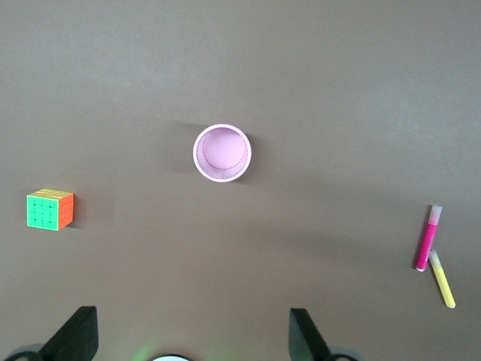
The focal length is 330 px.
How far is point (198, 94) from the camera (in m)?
0.580
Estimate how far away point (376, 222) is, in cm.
62.0
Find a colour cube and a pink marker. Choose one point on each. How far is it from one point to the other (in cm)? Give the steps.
Colour cube: pixel (50, 206), depth ≈ 59.1 cm
Pink marker: pixel (431, 230), depth ≈ 61.2 cm
Offset across the image ≈ 71.3 cm
Depth offset = 61.2 - 59.1 = 2.1 cm
Total distance = √(offset across the image² + depth offset²) = √(71.3² + 2.1²) = 71.3 cm
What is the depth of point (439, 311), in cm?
65.9
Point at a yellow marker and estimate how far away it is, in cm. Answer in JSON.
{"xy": [435, 261], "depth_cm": 63.0}
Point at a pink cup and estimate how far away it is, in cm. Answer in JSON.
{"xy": [222, 149], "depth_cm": 59.6}
